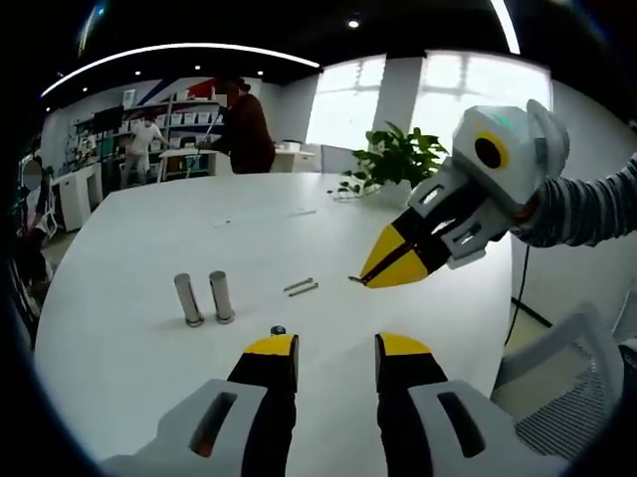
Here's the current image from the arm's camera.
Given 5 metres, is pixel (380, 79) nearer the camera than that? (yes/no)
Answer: Yes
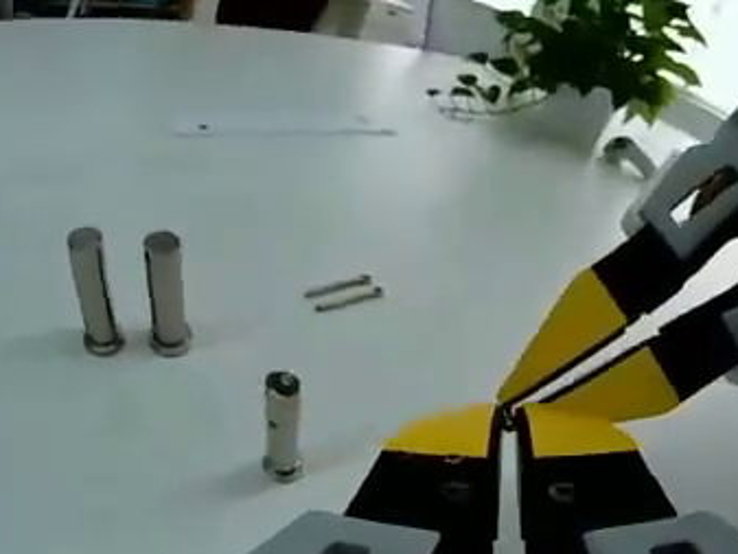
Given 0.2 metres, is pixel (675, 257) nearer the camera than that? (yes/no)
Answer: Yes
